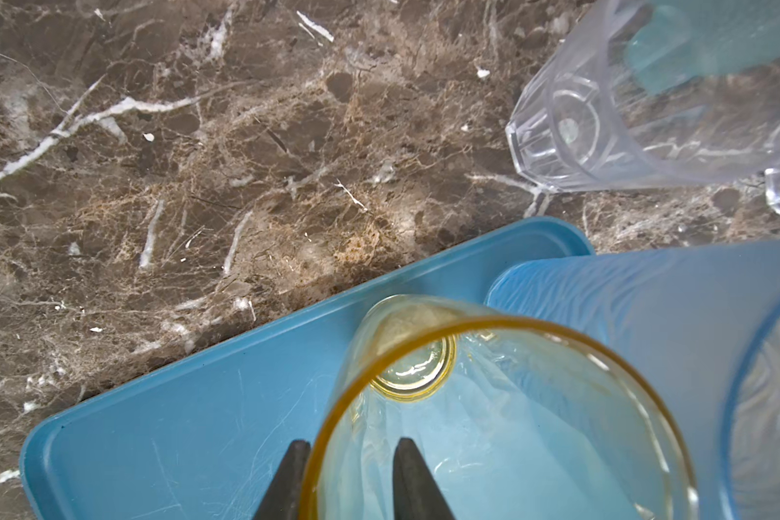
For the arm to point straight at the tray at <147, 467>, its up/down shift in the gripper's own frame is 0.117 metres down.
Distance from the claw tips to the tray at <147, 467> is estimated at 0.195 metres.
